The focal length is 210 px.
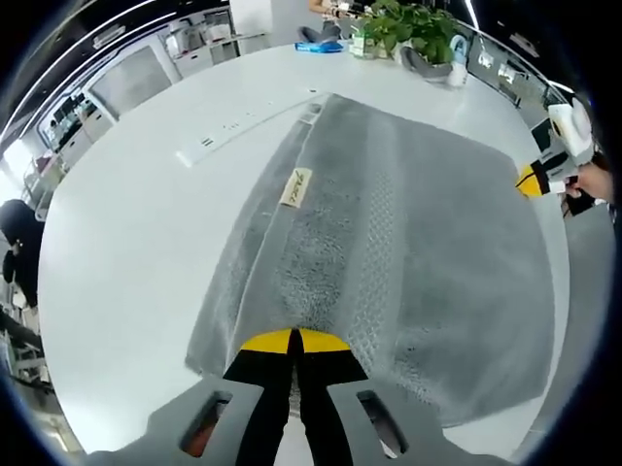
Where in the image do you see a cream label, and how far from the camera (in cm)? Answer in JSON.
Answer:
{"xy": [294, 186], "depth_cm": 17.3}

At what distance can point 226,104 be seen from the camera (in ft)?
0.966

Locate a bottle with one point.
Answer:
(457, 49)

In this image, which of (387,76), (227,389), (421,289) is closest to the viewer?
(227,389)

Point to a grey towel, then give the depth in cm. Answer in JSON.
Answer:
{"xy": [408, 243], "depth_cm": 14.3}

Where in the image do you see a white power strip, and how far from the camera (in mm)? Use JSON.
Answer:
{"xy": [243, 124], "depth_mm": 247}

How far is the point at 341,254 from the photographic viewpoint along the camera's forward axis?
141 mm

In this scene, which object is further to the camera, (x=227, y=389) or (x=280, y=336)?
(x=280, y=336)

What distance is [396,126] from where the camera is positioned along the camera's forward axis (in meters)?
0.221

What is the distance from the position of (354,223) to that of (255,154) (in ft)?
0.438

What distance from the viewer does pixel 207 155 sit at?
0.714 ft

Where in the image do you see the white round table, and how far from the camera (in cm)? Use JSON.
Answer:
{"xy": [126, 252], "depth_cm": 15.9}

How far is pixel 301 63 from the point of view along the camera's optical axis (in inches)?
16.43

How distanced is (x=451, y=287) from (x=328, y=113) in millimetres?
246

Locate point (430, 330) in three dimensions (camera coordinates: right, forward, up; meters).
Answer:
(0.084, 0.107, -0.063)

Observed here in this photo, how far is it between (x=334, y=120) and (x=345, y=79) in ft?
0.727

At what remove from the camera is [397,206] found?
0.520ft

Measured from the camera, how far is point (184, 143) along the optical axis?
24.2cm

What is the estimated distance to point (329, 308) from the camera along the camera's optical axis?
123mm

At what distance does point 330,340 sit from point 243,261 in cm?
8.5

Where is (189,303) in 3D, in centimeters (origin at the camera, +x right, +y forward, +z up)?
(-8.7, 13.4, -5.1)
